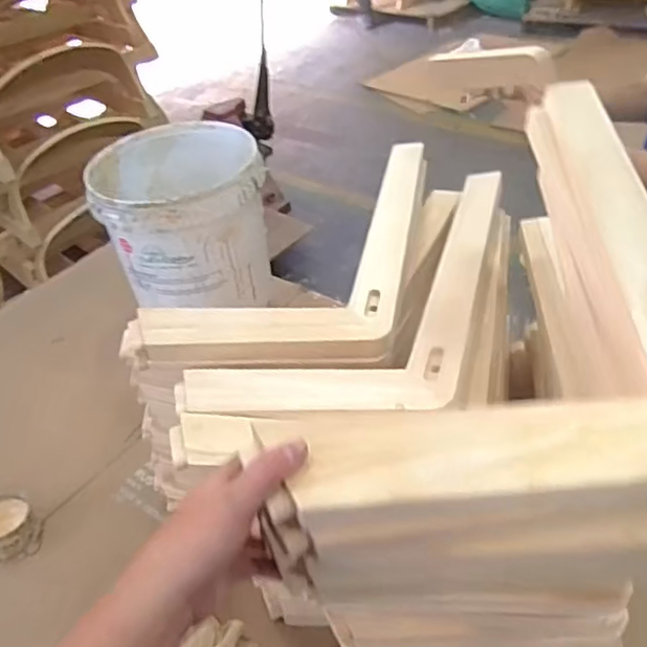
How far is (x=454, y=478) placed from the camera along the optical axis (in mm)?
374

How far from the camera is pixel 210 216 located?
107.5cm

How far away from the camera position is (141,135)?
1187 millimetres

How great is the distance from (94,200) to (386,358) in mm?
608

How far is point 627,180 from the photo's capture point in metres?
0.540

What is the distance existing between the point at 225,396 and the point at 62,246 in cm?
168.8

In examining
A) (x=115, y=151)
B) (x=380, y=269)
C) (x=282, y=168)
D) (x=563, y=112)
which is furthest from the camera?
(x=282, y=168)

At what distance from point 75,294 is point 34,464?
1.363 feet

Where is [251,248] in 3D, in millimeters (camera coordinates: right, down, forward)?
(-130, -135, 1173)

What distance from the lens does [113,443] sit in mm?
1098

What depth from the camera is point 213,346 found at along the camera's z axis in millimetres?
734

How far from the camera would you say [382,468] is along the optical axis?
38.6 centimetres

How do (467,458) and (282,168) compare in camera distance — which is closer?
(467,458)

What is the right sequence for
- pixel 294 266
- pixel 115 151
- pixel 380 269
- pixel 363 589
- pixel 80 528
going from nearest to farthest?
pixel 363 589 < pixel 380 269 < pixel 80 528 < pixel 115 151 < pixel 294 266

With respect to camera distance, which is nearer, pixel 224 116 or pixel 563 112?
pixel 563 112

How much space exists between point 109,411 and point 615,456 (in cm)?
91.8

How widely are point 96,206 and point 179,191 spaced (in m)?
0.287

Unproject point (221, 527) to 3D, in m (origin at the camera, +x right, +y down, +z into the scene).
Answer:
(-0.056, 0.111, 0.363)

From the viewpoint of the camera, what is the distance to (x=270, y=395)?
0.697m

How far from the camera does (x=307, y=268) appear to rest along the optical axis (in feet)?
8.181

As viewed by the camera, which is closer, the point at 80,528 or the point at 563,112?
the point at 563,112

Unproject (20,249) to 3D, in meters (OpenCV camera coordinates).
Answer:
(-0.966, -0.236, 2.066)

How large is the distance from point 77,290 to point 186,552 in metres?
1.138
